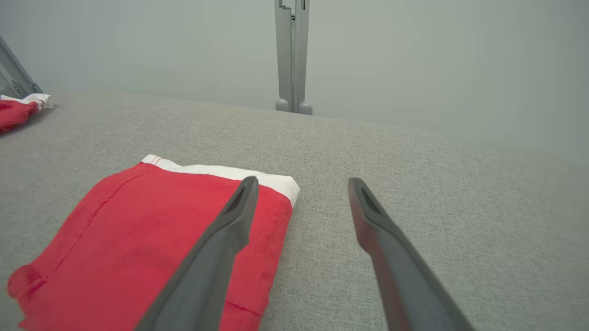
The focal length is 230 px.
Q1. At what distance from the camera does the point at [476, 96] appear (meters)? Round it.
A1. It's 0.55 meters away.

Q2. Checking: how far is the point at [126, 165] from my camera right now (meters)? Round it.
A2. Roughly 0.27 meters from the viewpoint.

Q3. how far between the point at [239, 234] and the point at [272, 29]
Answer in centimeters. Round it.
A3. My estimate is 59 centimeters.

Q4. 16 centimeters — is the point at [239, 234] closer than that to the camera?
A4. Yes

